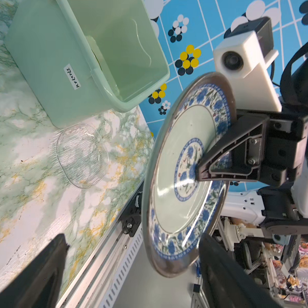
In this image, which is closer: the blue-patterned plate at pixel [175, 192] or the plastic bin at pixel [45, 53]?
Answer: The blue-patterned plate.
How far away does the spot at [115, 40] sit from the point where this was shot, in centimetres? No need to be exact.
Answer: About 53 cm.
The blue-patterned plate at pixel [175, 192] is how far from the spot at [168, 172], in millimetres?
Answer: About 23 mm.
